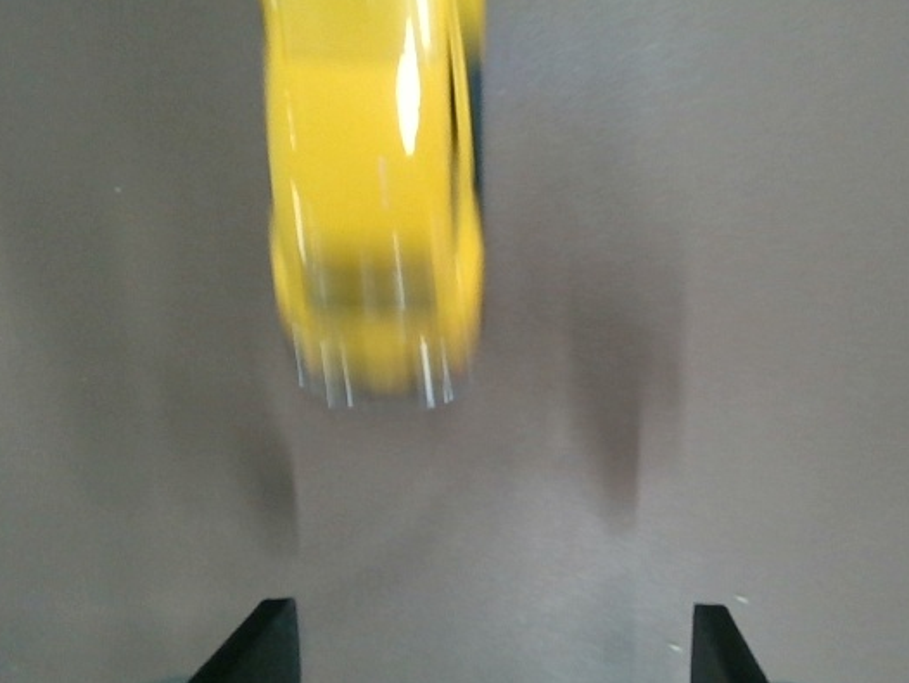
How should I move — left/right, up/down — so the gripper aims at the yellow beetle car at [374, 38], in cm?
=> 1.9 to the left, 12.3 up
